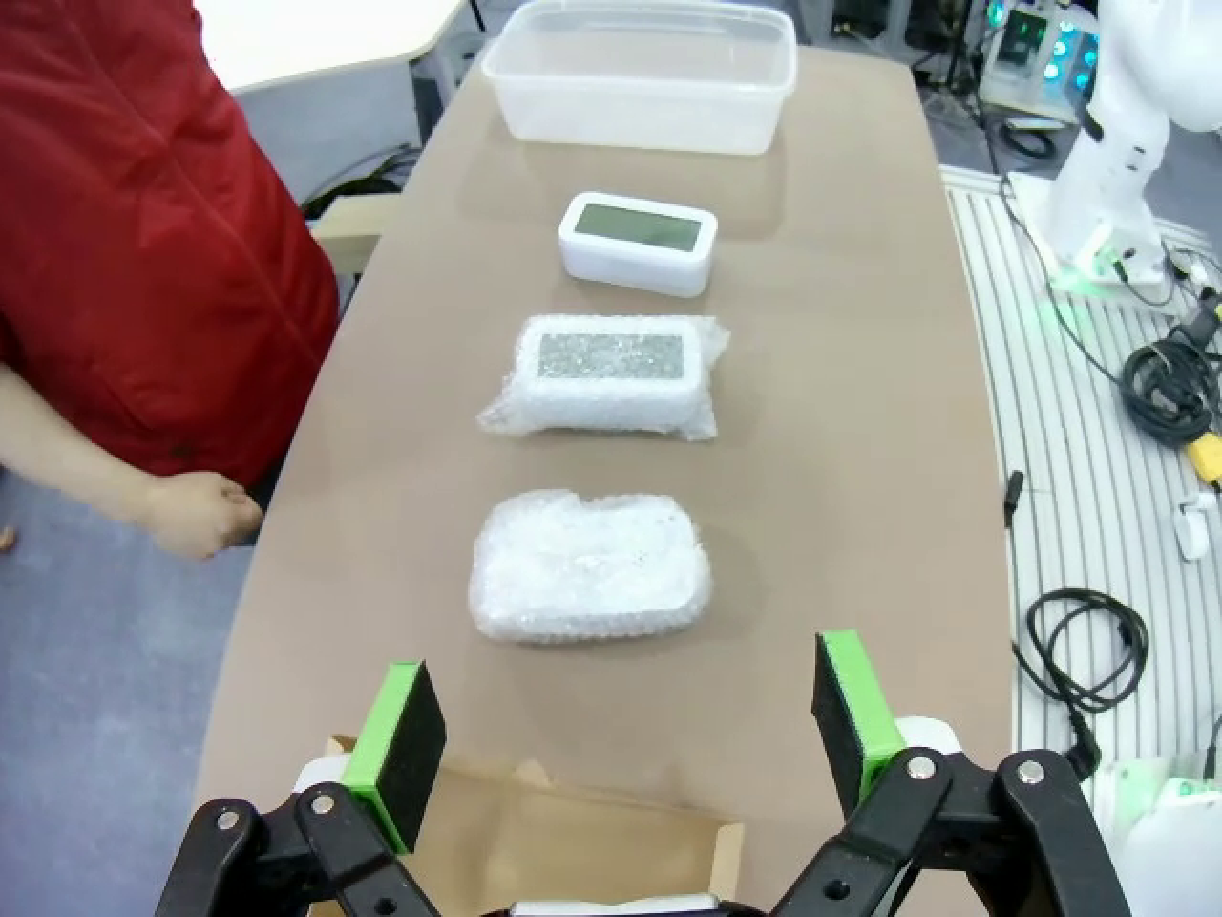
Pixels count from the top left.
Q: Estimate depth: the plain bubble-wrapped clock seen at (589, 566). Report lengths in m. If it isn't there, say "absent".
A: roughly 0.435 m
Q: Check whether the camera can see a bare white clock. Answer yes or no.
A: yes
